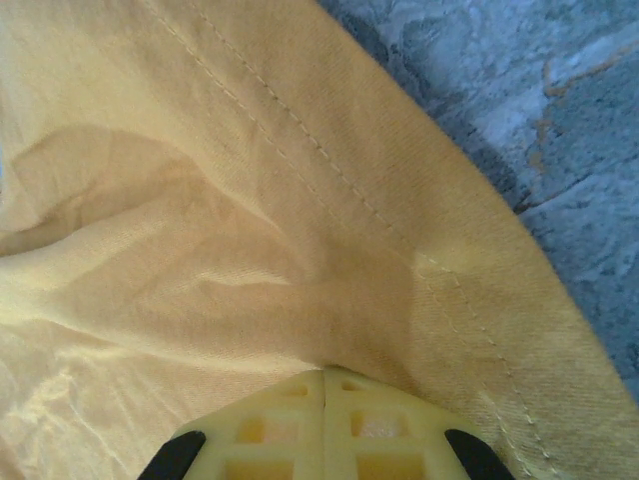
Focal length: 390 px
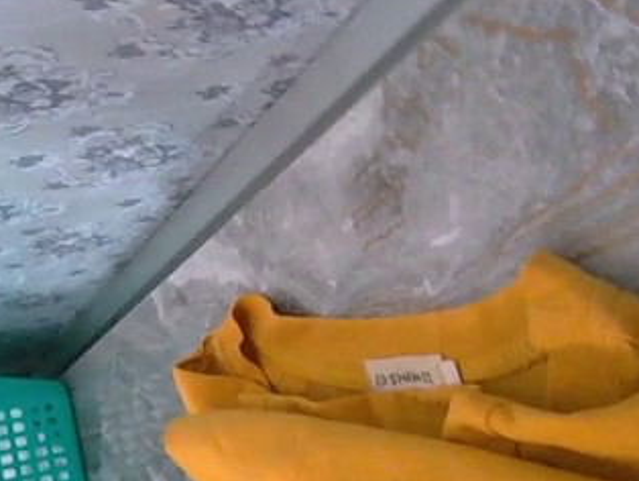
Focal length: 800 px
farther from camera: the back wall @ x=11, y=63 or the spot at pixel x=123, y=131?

The spot at pixel x=123, y=131.

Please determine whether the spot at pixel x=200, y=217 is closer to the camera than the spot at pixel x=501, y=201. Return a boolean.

False

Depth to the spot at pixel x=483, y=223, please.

230 millimeters.

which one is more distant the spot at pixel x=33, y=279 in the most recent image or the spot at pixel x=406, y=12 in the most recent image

The spot at pixel x=33, y=279 in the most recent image.

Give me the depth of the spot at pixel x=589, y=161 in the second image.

199 millimeters.

